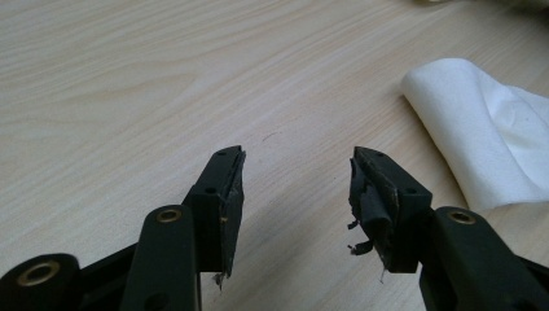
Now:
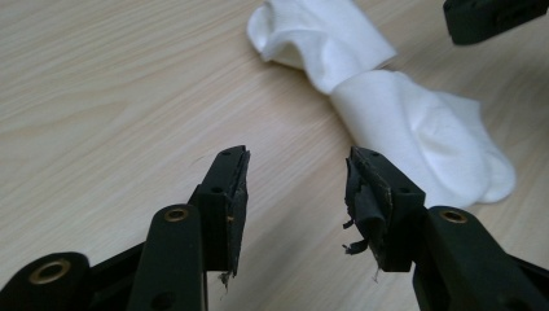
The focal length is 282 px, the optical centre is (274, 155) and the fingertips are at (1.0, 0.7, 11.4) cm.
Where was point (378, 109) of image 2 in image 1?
[458, 96]
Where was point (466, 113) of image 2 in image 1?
[541, 109]
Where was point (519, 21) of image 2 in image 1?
out of view
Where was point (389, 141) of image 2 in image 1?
[469, 129]
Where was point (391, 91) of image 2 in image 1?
[471, 79]
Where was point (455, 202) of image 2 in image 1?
[538, 196]
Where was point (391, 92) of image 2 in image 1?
[471, 81]
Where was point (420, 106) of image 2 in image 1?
[494, 99]
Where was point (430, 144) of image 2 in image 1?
[508, 136]
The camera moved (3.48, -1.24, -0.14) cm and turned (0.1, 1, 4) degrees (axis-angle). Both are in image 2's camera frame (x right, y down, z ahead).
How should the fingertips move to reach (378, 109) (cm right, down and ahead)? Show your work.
Match in image 1: (458, 96)
Lens distortion: small
Without the rotation = (458, 96) rotated by (-0.1, -1, -4) degrees = (447, 85)
Shift in x = 447 − 378 = 69 px
Pixels from centre = 447 − 274 = 173 px
Depth = (focal length × move right − pixels from centre × move ahead) ÷ shift = (282 × 3.48 − 173 × (-0.14)) ÷ 69 = (981.36 − (-24.22)) ÷ 69 = 1005.58 ÷ 69 = 14.6 cm
Right of the camera = (x − centre x) × depth ÷ focal length = (378 − 274) × 14.6 ÷ 282 = 5.4 cm
Down from the camera = (y − centre y) × depth ÷ focal length = (109 − 155) × 14.6 ÷ 282 = -2.4 cm
Offset = (right, down, depth) − fingertips = (5.4, -2.4, 14.6) − (1.0, 0.7, 11.4) = (4.4, -3.1, 3.2) cm
Between the fingers? no
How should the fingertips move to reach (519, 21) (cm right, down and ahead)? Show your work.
Match in image 1: out of view, so can't triangulate
Estimated depth ≈ 14.0 cm
Right of the camera = (x − centre x) × depth ÷ focal length = (519 − 274) × 14.0 ÷ 282 = 12.2 cm
Down from the camera = (y − centre y) × depth ÷ focal length = (21 − 155) × 14.0 ÷ 282 = -6.7 cm
Offset = (right, down, depth) − fingertips = (12.2, -6.7, 14.0) − (1.0, 0.7, 11.4) = (11.2, -7.4, 2.6) cm
Between the fingers? no
